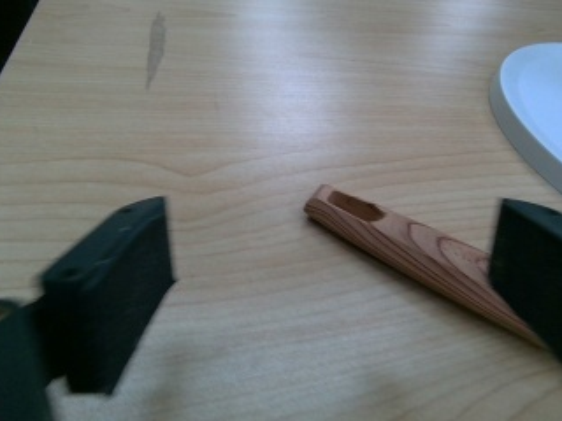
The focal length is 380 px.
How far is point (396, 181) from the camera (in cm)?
18.2
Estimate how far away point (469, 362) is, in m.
0.128
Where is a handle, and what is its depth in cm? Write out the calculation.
Pixel: (445, 264)
Endpoints: (421, 281), (446, 235)
Apparent span = √((446 − 421)² + (281 − 235)²) = 52 px
Real span ≈ 2.0 cm
Depth = focal length × real span ÷ apparent span = 380 × 2.0 ÷ 52 = 14.6 cm
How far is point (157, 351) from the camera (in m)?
0.117
